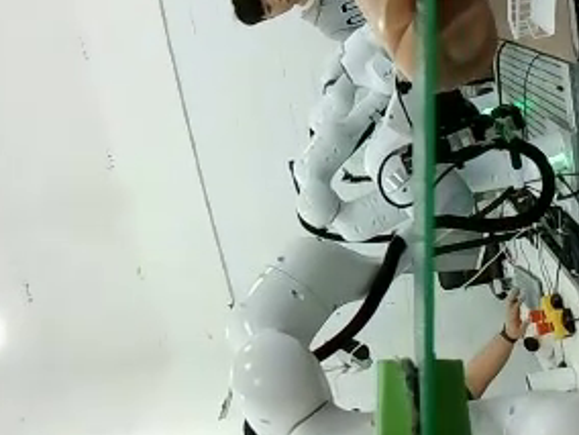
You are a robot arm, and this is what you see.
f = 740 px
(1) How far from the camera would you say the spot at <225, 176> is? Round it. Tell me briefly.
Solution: Roughly 5.4 meters from the viewpoint.
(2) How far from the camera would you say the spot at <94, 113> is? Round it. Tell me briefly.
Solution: Roughly 5.2 meters from the viewpoint.
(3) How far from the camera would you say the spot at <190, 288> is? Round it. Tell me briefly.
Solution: Roughly 5.7 meters from the viewpoint.
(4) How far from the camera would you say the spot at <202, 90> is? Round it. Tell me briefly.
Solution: Roughly 5.2 meters from the viewpoint.
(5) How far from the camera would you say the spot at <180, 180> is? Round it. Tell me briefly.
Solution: Roughly 5.4 meters from the viewpoint.
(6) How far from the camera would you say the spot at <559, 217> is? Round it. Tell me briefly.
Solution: Roughly 1.9 meters from the viewpoint.
